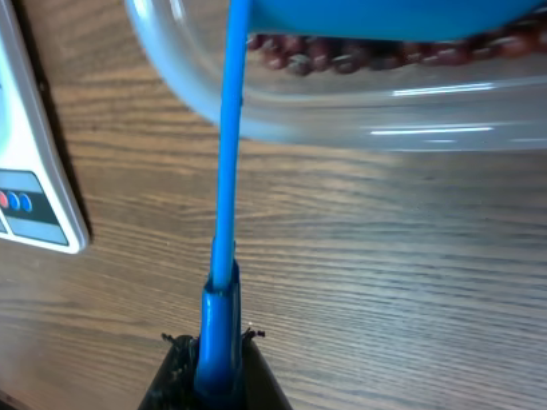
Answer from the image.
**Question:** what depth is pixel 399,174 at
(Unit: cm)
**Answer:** 16.7 centimetres.

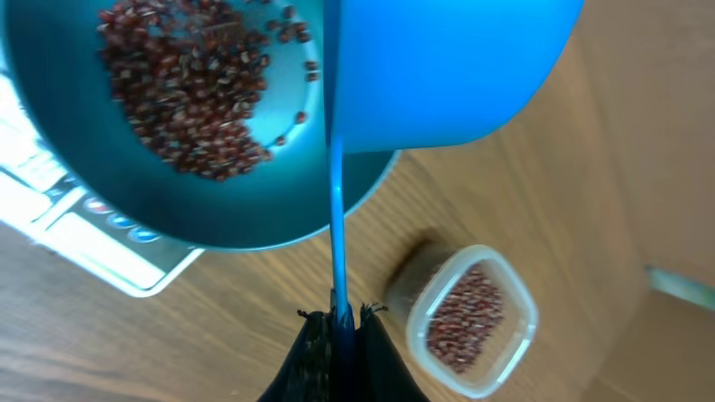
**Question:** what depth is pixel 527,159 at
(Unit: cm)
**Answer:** 42.1 centimetres.

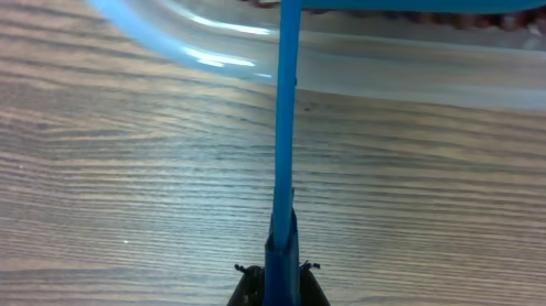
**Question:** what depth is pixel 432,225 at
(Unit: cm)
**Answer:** 17.5 centimetres.

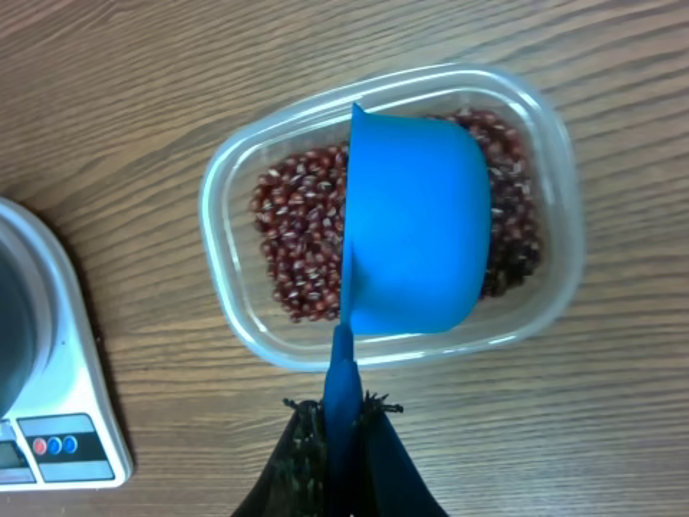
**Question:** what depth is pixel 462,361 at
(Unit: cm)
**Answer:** 26.6 centimetres.

